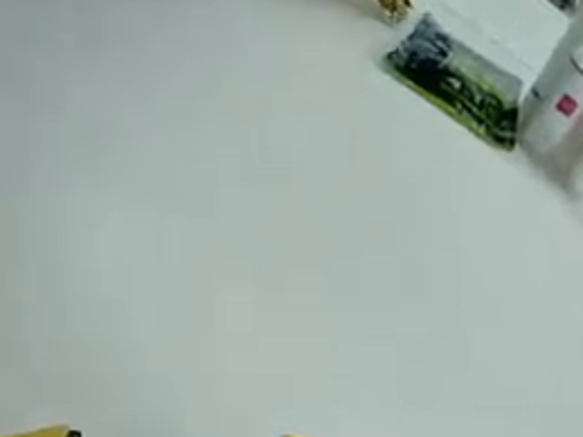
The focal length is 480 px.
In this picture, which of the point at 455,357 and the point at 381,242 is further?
the point at 381,242

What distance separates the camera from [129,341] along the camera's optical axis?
15.0 cm

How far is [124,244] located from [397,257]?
0.121m

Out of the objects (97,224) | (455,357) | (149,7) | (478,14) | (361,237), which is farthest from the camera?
(478,14)

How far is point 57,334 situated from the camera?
0.141 metres

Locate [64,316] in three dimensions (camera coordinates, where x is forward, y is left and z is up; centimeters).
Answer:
(14.5, 7.6, -3.4)

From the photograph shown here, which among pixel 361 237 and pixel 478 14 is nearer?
pixel 361 237

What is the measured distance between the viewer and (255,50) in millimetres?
284

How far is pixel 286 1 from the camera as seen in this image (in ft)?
1.141

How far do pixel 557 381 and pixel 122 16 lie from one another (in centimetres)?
32.6

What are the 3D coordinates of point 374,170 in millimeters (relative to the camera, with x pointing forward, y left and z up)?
(251, -45, 25)

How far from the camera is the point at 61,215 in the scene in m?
0.169

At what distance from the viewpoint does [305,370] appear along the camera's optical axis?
167mm

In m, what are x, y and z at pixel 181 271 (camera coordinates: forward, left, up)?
(0.173, 0.041, -0.020)

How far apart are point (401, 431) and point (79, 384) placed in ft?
0.386

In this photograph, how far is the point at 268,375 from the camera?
0.161 meters

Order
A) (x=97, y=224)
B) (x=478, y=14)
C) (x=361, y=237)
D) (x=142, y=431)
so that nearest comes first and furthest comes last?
(x=142, y=431), (x=97, y=224), (x=361, y=237), (x=478, y=14)

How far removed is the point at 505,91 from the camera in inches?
14.96

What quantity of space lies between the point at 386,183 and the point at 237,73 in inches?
4.08

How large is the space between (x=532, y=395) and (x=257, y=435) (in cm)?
14.0

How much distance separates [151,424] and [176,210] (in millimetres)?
88

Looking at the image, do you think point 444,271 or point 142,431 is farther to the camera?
point 444,271

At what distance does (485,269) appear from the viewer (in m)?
0.236
